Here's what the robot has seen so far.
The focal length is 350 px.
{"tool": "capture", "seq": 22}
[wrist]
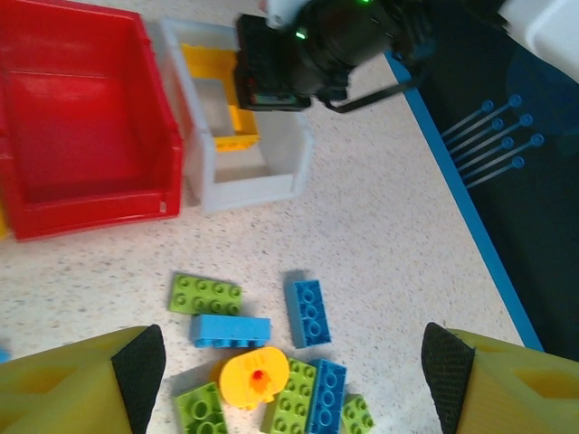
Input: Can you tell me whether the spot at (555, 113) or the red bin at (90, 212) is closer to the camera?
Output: The red bin at (90, 212), I think.
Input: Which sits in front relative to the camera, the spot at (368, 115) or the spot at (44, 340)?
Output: The spot at (44, 340) is nearer.
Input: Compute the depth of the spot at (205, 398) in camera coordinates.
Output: 0.277 m.
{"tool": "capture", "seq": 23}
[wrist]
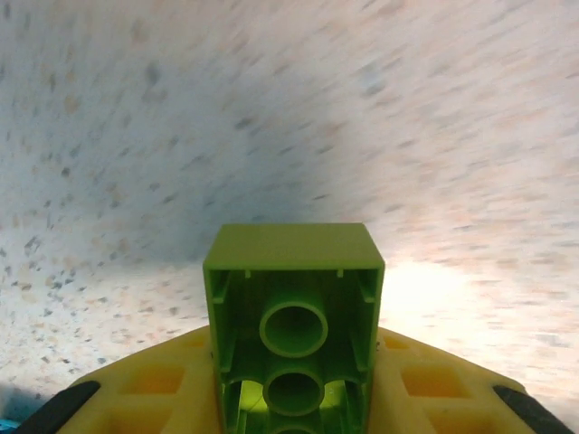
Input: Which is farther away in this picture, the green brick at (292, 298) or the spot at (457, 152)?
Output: The spot at (457, 152), it's more distant.
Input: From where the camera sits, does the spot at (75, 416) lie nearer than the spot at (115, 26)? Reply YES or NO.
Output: YES.
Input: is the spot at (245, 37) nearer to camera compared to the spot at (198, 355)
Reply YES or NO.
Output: NO.
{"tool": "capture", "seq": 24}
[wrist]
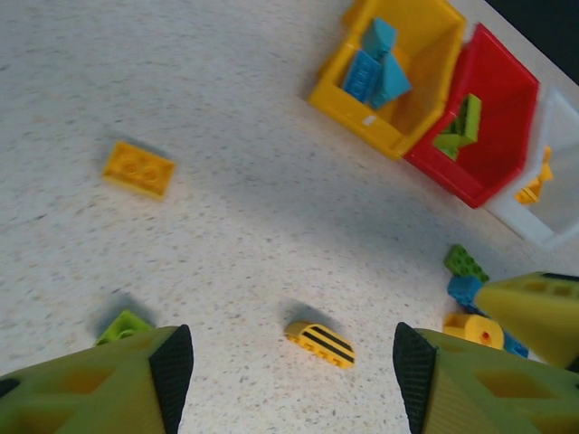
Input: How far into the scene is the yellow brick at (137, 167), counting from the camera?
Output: The yellow brick at (137, 167) sits about 0.277 m away.
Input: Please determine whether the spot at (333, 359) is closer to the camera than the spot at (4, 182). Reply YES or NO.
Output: NO.
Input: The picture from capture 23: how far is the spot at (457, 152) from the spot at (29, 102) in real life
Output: ~0.131 m
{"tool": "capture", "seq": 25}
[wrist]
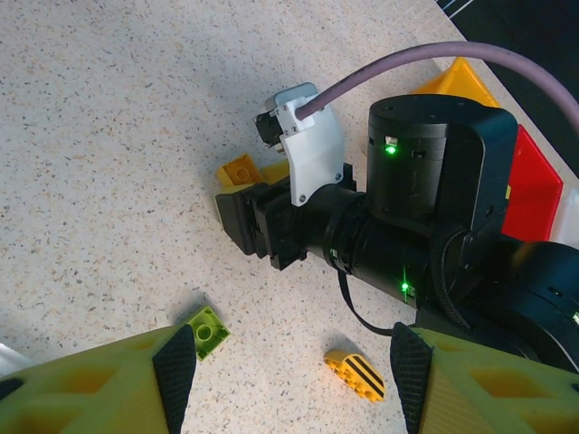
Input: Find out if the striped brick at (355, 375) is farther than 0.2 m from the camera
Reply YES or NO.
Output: YES.
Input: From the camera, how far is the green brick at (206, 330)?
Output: Somewhere near 0.287 m.
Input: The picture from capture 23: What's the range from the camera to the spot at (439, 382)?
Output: 0.070 m.
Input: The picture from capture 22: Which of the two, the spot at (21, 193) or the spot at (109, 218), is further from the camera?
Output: Probably the spot at (109, 218).
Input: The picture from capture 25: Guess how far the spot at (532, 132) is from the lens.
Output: I'd estimate 0.655 m.
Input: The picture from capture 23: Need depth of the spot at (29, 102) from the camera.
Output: 0.103 m.
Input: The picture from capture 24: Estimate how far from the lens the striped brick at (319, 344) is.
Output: Depth: 0.305 m.
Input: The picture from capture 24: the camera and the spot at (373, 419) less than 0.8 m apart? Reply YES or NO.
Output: YES.
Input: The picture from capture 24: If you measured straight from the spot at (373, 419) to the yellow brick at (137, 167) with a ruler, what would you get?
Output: Around 0.324 m.
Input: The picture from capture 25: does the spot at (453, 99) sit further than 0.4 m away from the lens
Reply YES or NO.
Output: NO.
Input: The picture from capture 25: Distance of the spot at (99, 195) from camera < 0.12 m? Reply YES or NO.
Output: NO.
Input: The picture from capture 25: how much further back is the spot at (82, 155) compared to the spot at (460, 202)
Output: Estimated 0.116 m.
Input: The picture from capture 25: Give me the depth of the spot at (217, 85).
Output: I'd estimate 0.358 m.
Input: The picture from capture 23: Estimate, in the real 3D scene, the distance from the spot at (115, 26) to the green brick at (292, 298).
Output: They're about 0.091 m apart.
